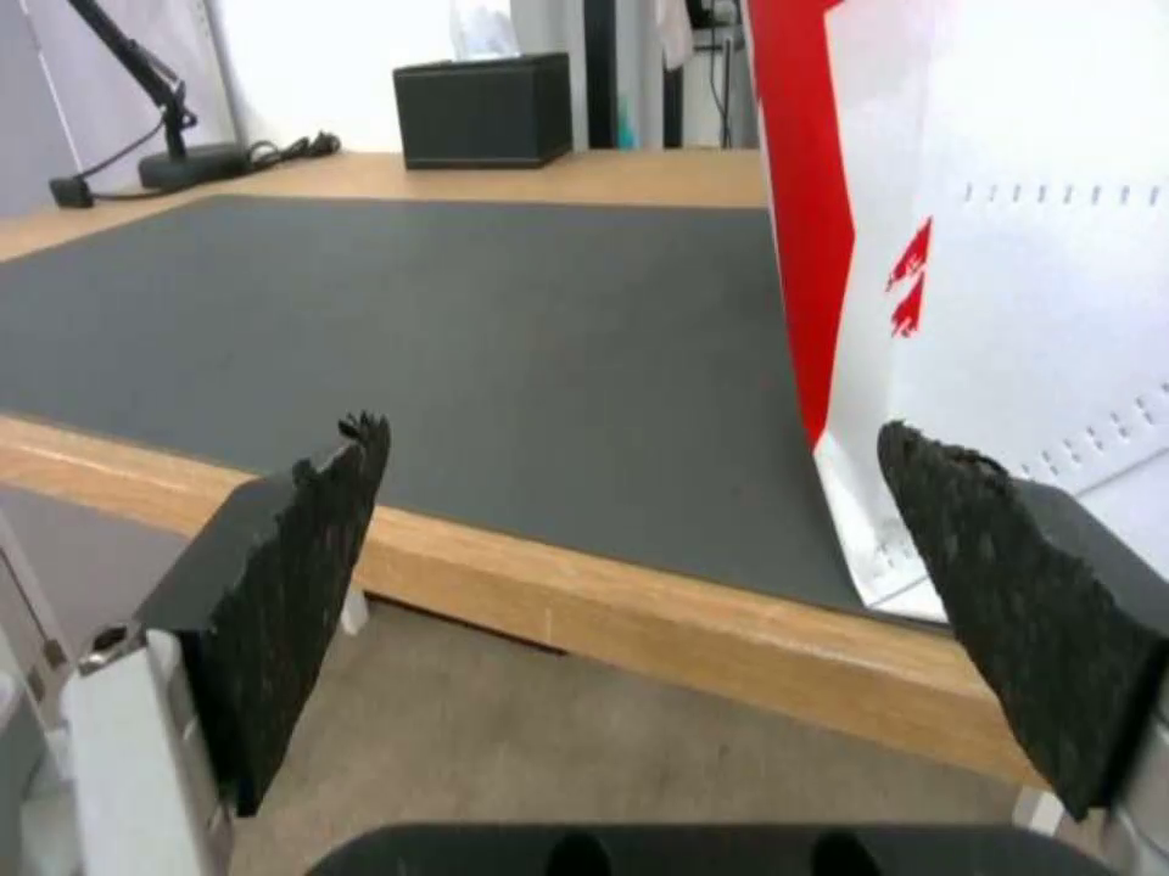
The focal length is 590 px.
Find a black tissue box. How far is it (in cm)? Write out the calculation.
Location: (469, 113)
Opposite edges: (400, 122), (570, 107)
Apparent size = √((570 − 400)² + (122 − 107)²) = 171 px
Physical size ≈ 22.1 cm
Distance = focal length × physical size ÷ apparent size = 590 × 22.1 ÷ 171 = 76.3 cm
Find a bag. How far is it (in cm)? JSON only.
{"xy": [968, 150], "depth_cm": 15.7}
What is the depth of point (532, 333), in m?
0.366
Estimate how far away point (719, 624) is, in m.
0.210
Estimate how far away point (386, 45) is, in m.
0.869
